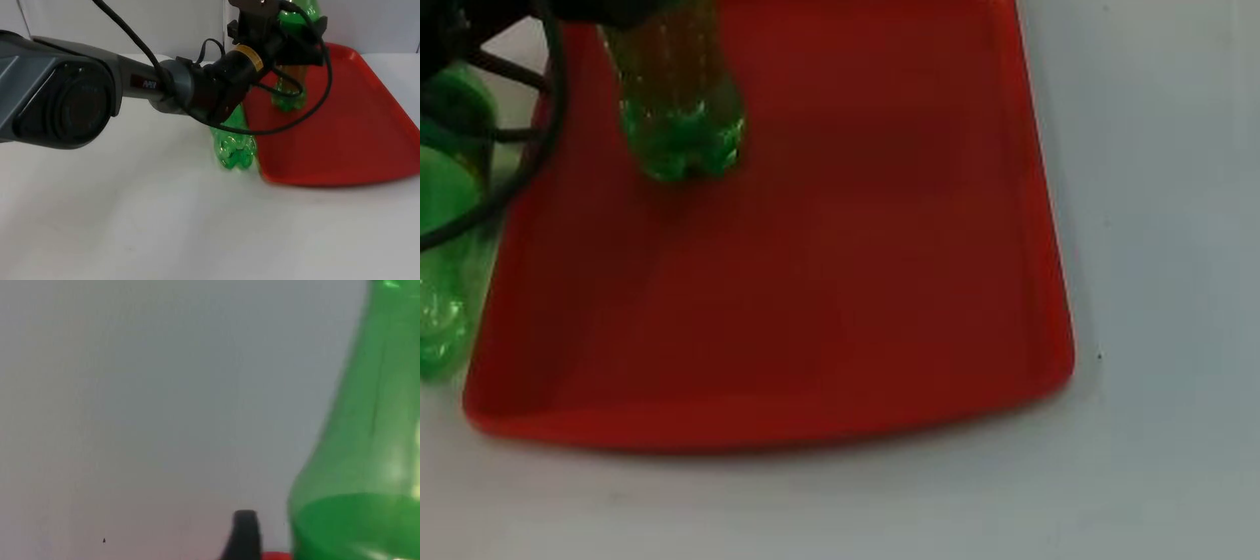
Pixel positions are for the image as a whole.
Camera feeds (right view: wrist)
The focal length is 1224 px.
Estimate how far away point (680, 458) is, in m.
0.50
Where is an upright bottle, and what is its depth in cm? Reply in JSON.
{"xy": [672, 75], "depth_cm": 56.4}
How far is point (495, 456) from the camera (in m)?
0.51
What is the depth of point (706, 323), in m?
0.55
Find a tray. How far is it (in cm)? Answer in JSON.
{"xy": [848, 226], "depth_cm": 58.5}
